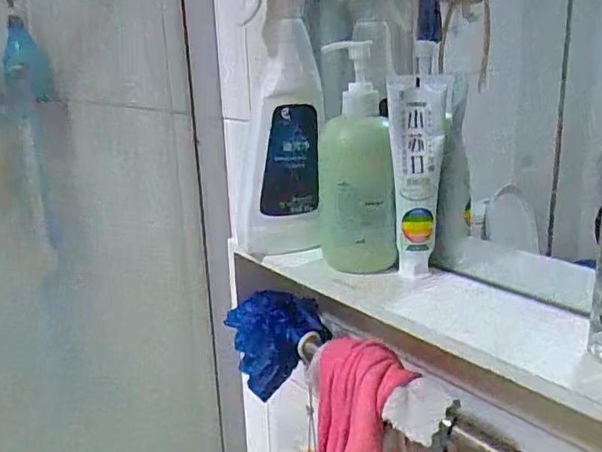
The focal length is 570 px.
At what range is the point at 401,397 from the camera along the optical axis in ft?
1.412

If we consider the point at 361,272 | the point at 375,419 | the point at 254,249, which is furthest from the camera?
the point at 254,249

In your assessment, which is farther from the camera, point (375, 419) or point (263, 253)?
point (263, 253)

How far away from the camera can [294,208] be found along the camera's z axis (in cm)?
54.1

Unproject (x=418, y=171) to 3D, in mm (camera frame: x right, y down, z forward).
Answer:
(95, -44, 454)

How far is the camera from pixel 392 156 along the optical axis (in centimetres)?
46.5

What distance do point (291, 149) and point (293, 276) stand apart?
118 mm

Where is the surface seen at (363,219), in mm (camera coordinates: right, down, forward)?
(53, -5, 475)

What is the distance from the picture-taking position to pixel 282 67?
513 millimetres

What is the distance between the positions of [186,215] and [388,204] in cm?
46.3

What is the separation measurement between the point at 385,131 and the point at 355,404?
0.222 m

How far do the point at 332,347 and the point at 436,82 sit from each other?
0.241 metres

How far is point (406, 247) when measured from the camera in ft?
1.543

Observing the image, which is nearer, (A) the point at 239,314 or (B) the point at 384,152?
(B) the point at 384,152

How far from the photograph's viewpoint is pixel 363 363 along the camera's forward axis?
1.527 feet

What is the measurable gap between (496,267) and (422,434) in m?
0.181

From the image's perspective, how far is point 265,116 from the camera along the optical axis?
538mm

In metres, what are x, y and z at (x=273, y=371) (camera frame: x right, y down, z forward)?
(-0.026, 0.139, 0.548)

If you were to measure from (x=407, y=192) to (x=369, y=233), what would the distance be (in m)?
0.048

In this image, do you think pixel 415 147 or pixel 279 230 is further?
pixel 279 230

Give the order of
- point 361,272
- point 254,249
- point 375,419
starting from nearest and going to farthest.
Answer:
point 375,419
point 361,272
point 254,249

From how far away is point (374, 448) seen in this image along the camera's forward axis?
16.92 inches

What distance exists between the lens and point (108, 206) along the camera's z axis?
0.840 metres
